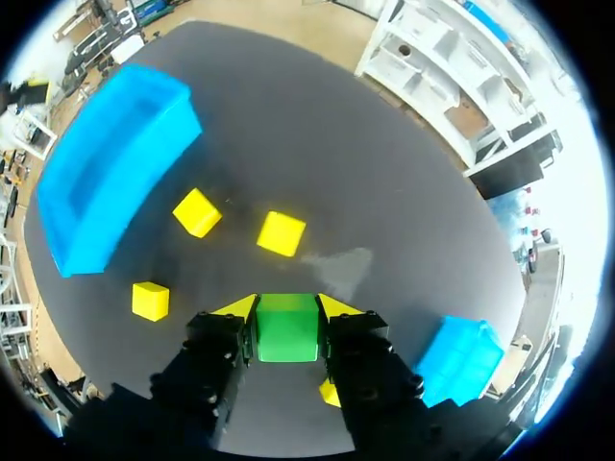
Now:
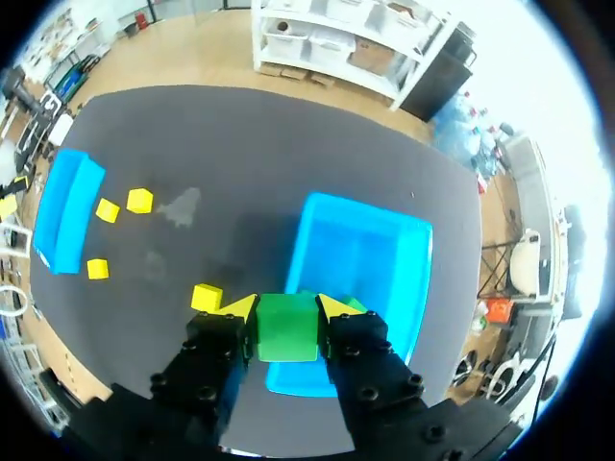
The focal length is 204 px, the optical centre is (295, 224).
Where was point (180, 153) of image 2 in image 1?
[355, 178]
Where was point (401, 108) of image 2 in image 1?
[470, 177]
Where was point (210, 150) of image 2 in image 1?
[397, 201]
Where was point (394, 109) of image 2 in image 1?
[466, 175]
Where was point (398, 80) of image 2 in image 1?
[477, 149]
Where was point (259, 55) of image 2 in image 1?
[365, 64]
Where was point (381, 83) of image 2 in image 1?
[464, 146]
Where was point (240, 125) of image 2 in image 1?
[428, 184]
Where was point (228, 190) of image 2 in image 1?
[407, 270]
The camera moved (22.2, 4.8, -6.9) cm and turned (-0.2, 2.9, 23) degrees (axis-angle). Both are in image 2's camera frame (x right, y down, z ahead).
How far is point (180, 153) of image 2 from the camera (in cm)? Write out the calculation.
Match in image 1: (355, 178)
Lens distortion: too large to triangulate
Depth ≈ 28.5 cm
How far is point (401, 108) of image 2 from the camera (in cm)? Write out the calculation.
Match in image 1: (470, 177)
Lens distortion: too large to triangulate
Depth ≈ 126.5 cm
